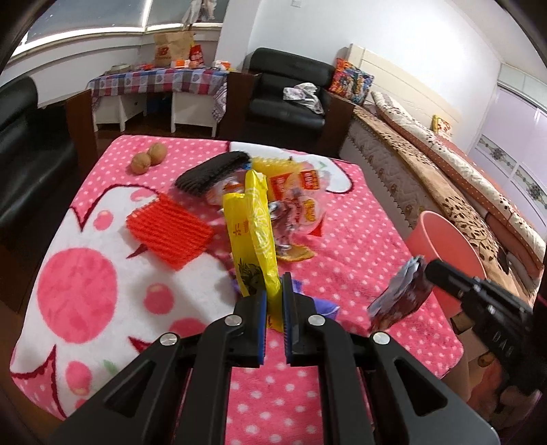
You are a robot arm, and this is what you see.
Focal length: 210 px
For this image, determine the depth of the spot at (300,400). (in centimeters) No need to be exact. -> 12
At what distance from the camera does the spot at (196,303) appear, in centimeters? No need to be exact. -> 17
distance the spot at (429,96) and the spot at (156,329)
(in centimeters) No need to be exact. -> 273
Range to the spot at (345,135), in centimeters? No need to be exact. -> 138
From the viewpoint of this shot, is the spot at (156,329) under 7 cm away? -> Nope.
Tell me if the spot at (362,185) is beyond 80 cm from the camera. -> Nope.
